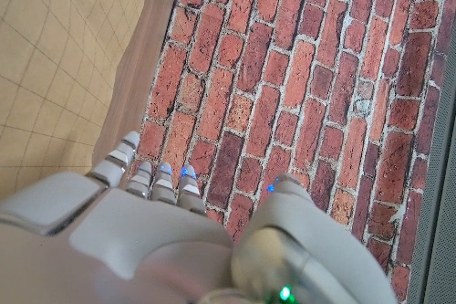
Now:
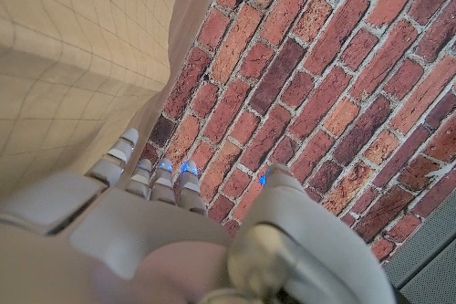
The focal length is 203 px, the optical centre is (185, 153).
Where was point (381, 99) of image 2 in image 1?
[322, 164]
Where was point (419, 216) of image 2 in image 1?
[406, 265]
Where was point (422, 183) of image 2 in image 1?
[390, 229]
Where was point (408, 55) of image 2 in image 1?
[325, 123]
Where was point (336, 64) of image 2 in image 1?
[273, 144]
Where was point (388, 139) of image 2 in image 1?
[344, 197]
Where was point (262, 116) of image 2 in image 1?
[224, 210]
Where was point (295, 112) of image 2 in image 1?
[254, 197]
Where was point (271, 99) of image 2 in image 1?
[227, 191]
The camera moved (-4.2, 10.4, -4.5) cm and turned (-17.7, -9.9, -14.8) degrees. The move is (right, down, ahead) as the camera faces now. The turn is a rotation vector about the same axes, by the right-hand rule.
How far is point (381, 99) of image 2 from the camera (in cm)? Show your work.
In image 1: (322, 164)
Lens distortion: small, but non-square pixels can throw off triangulation
Depth by eye ~ 53.3 cm
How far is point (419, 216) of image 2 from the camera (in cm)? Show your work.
In image 1: (406, 265)
Lens distortion: small, but non-square pixels can throw off triangulation
Depth by eye ~ 57.7 cm
